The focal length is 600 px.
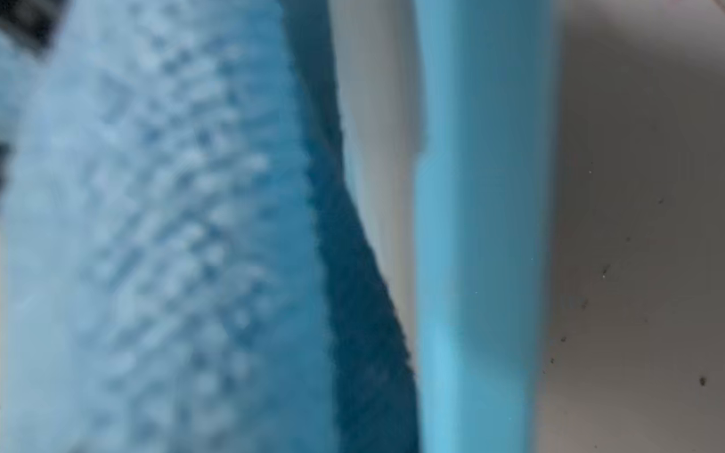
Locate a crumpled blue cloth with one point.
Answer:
(161, 328)

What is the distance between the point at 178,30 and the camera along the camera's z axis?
2.53 inches

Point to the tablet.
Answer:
(480, 310)

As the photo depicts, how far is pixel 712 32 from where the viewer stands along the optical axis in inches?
4.96

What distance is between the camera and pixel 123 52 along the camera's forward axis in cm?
6.4

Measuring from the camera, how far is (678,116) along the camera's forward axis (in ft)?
0.453

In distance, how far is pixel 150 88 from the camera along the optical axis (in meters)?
0.064
